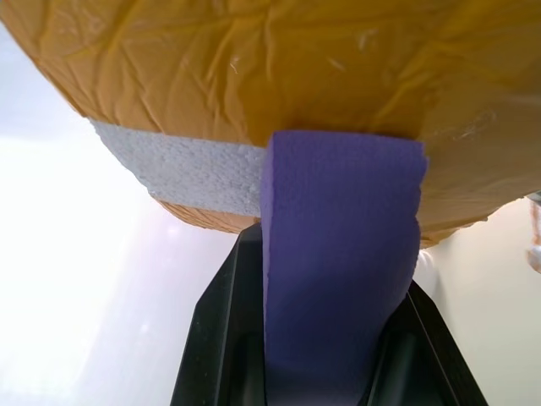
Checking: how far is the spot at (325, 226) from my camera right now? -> 2.2 inches.
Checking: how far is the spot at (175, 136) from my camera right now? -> 2.8 inches.
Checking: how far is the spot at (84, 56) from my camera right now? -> 2.5 inches.
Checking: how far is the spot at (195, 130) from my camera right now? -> 2.7 inches.
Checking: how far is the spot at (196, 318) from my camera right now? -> 2.4 inches.
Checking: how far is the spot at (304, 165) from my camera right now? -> 2.2 inches.
